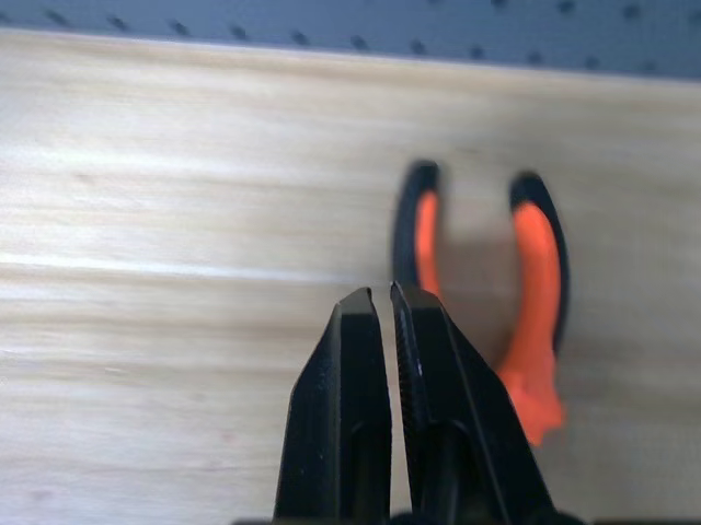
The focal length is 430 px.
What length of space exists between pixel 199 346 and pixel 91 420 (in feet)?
0.132

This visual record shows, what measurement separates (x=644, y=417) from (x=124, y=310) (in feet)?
0.598

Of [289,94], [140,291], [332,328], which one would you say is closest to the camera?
[332,328]

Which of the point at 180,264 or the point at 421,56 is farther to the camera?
the point at 421,56

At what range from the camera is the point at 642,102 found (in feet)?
0.607

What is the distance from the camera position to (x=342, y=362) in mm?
72

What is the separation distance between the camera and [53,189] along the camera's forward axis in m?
0.155

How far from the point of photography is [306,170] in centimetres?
16.5

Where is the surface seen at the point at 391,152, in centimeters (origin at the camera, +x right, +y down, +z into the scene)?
(1.9, -4.3, 17.0)

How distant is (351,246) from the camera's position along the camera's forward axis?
15.8 cm

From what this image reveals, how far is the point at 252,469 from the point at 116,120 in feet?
0.451

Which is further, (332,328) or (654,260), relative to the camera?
(654,260)

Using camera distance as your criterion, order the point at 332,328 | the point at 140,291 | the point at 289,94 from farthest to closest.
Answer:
the point at 289,94, the point at 140,291, the point at 332,328

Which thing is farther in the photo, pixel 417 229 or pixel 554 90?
pixel 554 90

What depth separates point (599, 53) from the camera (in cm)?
17.5

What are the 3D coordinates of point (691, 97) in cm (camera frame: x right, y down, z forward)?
(15.3, -7.2, 18.7)

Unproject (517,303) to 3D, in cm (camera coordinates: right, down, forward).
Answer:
(6.3, 1.5, 15.5)

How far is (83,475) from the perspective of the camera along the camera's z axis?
0.131 meters

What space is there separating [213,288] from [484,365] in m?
0.105

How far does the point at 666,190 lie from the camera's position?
0.571 ft

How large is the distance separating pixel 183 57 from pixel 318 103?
0.192ft

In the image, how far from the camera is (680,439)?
0.145m

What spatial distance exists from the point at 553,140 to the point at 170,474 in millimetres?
188
